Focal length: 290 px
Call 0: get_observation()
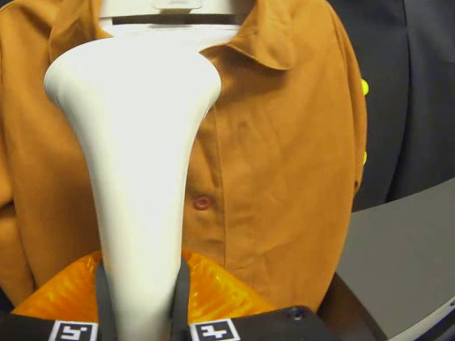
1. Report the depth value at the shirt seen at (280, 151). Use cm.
27.5
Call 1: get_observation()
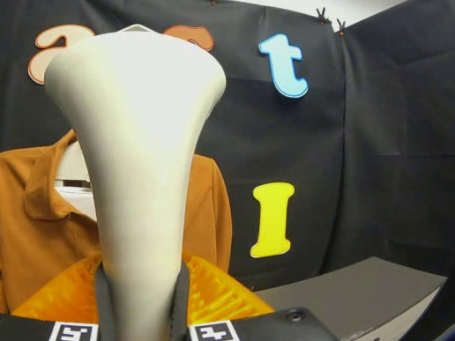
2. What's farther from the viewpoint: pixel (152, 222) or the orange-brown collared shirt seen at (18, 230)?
orange-brown collared shirt seen at (18, 230)
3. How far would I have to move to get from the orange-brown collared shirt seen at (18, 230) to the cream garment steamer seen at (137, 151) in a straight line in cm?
38.5
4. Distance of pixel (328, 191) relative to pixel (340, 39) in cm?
77.8
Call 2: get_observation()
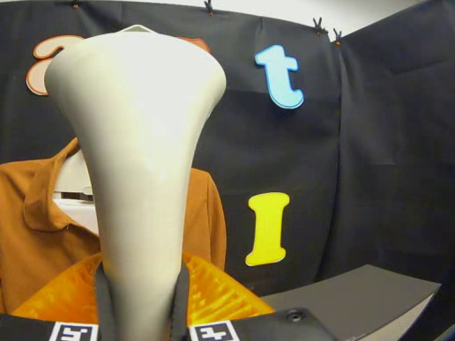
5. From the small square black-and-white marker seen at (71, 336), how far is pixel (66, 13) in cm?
105.4
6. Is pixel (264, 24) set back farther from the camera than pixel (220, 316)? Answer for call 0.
Yes.
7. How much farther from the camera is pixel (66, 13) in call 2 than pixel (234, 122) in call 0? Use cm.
47.1
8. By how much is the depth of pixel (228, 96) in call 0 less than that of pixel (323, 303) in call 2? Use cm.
34.3
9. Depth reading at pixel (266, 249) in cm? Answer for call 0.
30.2
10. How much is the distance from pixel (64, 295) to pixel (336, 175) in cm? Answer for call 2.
116.3
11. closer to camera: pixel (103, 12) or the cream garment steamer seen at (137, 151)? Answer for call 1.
cream garment steamer seen at (137, 151)
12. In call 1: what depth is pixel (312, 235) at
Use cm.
108.8
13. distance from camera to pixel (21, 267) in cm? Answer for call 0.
23.1
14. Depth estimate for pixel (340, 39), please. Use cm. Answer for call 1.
116.1
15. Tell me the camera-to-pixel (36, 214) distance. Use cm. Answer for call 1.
34.8
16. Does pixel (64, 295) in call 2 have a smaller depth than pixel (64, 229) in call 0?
Yes.
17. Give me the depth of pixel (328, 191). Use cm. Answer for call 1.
109.9
